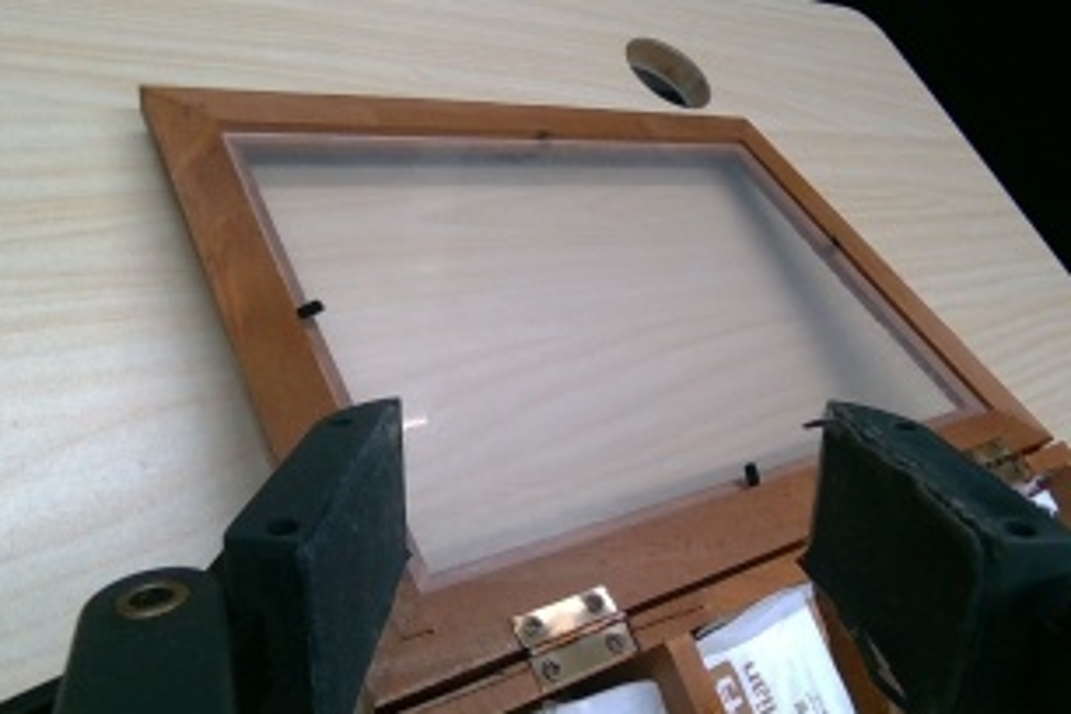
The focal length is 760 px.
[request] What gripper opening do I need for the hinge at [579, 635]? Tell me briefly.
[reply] My estimate is 16 millimeters.
